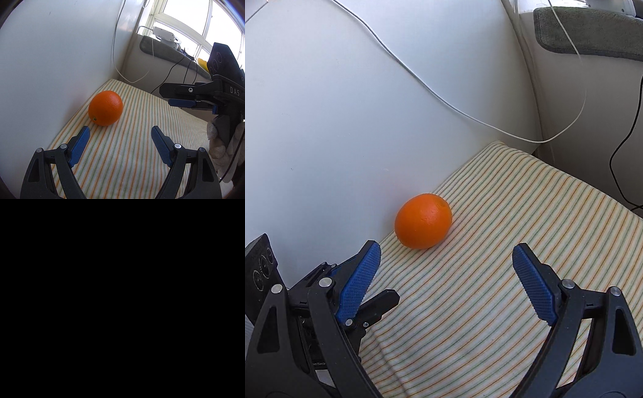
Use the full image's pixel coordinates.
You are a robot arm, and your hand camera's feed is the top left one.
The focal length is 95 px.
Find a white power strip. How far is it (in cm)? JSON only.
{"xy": [165, 35], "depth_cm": 32.9}
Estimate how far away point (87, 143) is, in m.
0.143
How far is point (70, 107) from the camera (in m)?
0.161
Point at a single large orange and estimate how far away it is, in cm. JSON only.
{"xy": [105, 108], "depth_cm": 15.3}
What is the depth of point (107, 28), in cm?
15.2
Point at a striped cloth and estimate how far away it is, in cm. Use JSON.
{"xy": [138, 153], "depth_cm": 15.4}
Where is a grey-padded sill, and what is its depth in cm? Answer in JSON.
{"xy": [165, 52], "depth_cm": 35.1}
